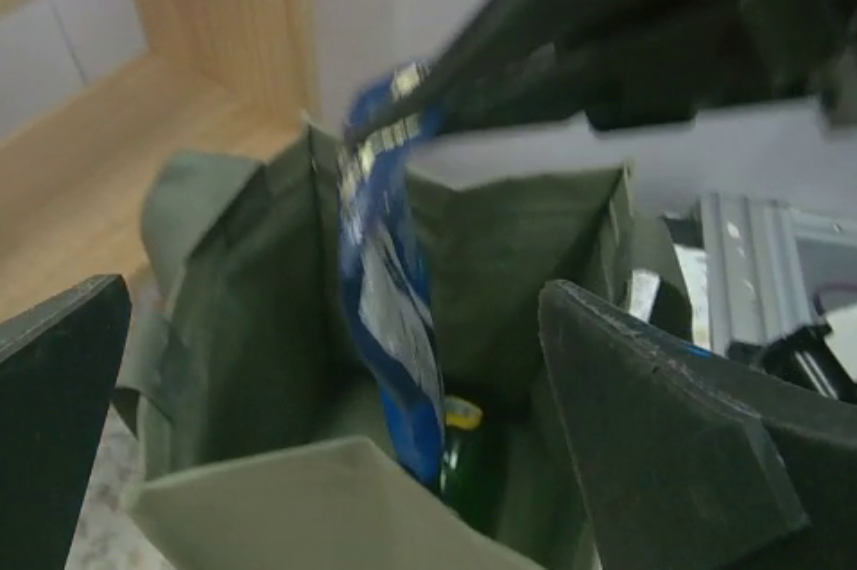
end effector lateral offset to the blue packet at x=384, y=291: 1.5 cm right
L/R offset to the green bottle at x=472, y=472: 10.5 cm right
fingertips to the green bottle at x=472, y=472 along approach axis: 10.9 cm
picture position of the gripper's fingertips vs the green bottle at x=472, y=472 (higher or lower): higher
